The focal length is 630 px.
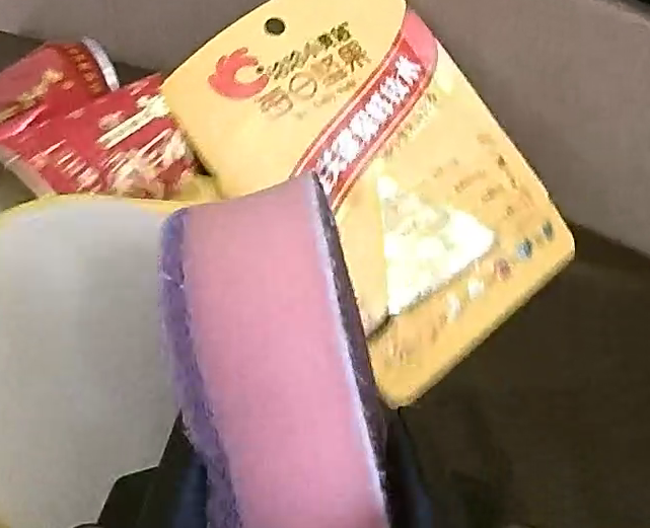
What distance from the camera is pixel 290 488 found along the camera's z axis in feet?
0.301

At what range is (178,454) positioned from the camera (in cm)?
9.4

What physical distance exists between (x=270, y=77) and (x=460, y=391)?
0.413ft

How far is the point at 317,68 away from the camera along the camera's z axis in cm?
21.7

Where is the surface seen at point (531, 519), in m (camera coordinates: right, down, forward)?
(0.060, 0.074, 0.163)

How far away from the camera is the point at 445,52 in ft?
0.724

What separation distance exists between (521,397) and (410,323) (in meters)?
0.044

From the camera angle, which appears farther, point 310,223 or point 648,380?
point 648,380

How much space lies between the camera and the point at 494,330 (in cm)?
20.7

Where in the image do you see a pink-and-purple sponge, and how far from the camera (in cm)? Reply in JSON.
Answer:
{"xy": [294, 458], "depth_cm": 9.2}

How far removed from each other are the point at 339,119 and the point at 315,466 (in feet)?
0.488

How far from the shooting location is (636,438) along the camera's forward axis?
177mm

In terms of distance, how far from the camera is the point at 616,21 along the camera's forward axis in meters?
0.180

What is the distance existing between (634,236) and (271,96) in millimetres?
150

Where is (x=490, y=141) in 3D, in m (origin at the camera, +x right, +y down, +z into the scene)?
(0.061, -0.045, 0.221)

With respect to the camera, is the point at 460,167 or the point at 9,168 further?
the point at 460,167

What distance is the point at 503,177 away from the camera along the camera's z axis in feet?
0.721

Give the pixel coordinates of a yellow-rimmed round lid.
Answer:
(51, 357)

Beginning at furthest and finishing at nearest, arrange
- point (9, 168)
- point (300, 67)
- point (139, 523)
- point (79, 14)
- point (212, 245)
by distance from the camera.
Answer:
point (79, 14)
point (300, 67)
point (9, 168)
point (212, 245)
point (139, 523)

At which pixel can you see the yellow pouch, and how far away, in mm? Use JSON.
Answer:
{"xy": [375, 164], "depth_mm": 216}
